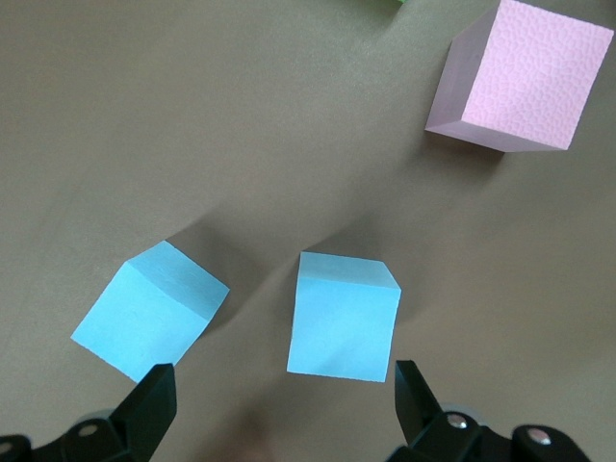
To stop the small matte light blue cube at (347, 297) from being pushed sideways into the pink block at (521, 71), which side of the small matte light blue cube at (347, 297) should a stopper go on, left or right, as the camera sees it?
Right

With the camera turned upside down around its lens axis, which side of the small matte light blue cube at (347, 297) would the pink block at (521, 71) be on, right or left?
Left

